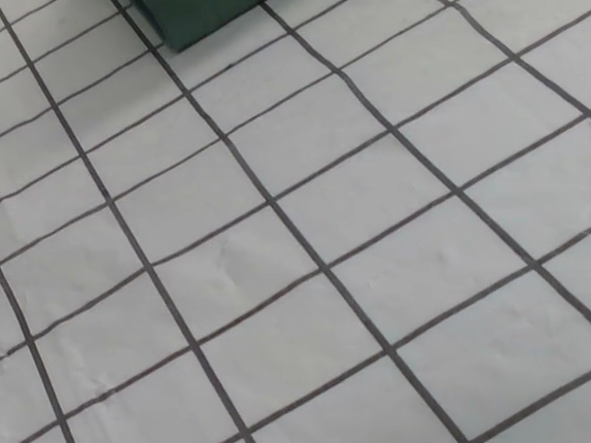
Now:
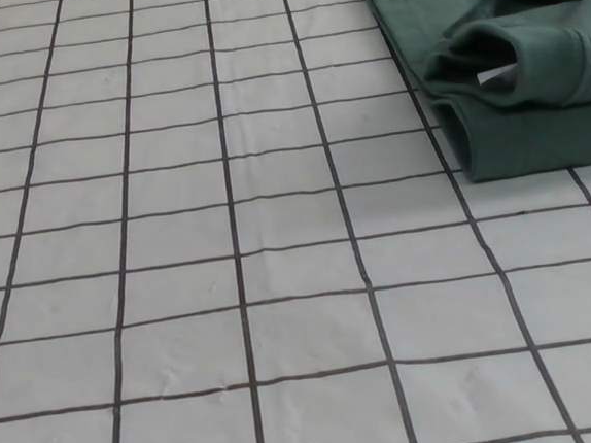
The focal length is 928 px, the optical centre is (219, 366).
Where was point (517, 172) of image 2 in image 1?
[213, 26]
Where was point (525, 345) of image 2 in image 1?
[264, 201]
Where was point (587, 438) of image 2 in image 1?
[337, 269]
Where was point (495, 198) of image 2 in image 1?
[202, 60]
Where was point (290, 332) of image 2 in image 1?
[49, 274]
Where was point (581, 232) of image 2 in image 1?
[286, 65]
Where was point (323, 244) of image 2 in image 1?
[56, 171]
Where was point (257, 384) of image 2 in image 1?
[34, 339]
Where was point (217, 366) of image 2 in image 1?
out of view
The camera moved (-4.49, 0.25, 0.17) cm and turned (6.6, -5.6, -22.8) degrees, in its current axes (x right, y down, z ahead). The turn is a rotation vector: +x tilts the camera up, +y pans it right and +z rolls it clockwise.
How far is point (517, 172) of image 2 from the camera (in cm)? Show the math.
Match in image 1: (213, 26)
Lens distortion: small
Without the rotation = (213, 26) rotated by (-6.6, 5.6, 22.8) degrees = (409, 178)
Disparity in x = 409 - 517 = -108 px
Pixels from centre = 409 - 219 = 190 px
Depth = (focal length × move right - pixels from centre × move ahead) / disparity = (928 × (-4.49) - 190 × 0.17) / (-108) = (-4166.72 - 32.3) / (-108) = -4199.02 / (-108) = 38.9 cm
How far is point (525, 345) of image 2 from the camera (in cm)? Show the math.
Match in image 1: (264, 201)
Lens distortion: small
Without the rotation = (264, 201) rotated by (-6.6, 5.6, 22.8) degrees = (392, 354)
Disparity in x = 392 - 525 = -133 px
Pixels from centre = 392 - 219 = 173 px
Depth = (focal length × move right - pixels from centre × move ahead) / disparity = (928 × (-4.49) - 173 × 0.17) / (-133) = (-4166.72 - 29.41) / (-133) = -4196.13 / (-133) = 31.5 cm
